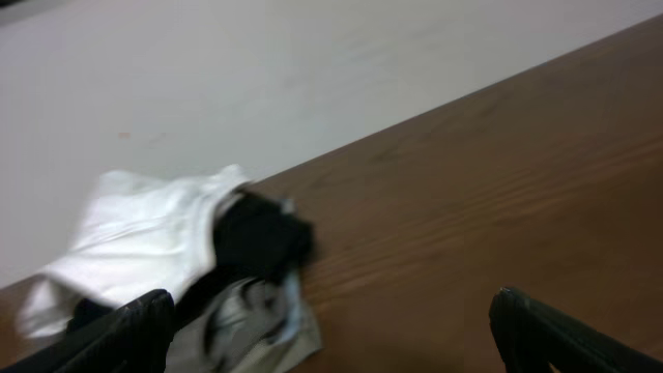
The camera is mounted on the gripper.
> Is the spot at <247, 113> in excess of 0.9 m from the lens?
no
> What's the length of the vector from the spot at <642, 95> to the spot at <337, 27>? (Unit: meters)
0.447 m
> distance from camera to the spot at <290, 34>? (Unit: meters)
0.538 m
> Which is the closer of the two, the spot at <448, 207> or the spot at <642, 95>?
the spot at <448, 207>
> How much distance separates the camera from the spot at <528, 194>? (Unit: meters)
0.364 m
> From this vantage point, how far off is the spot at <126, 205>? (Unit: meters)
0.330 m
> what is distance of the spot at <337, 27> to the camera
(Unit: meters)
0.549 m
